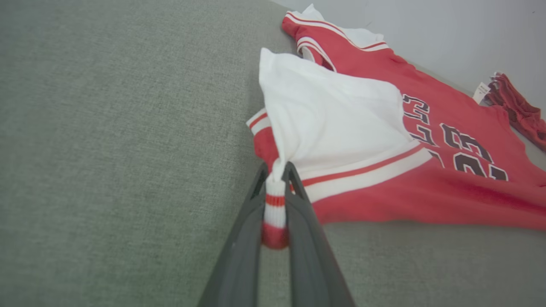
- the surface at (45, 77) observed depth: 0.121 m
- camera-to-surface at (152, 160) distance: 0.120 m
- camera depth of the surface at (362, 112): 0.150 m
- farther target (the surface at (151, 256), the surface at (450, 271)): the surface at (450, 271)
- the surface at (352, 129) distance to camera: 0.140 m
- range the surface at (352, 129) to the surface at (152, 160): 0.127 m
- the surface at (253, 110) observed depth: 0.161 m
